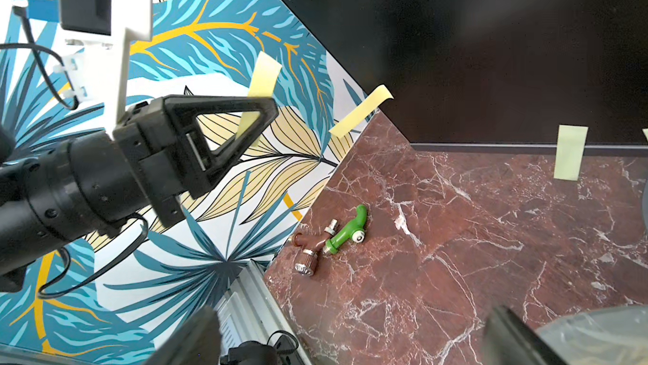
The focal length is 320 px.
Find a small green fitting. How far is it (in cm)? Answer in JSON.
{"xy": [353, 230], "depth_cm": 58.4}
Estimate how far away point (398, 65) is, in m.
0.275
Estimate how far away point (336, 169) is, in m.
0.738
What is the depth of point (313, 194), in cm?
79.7
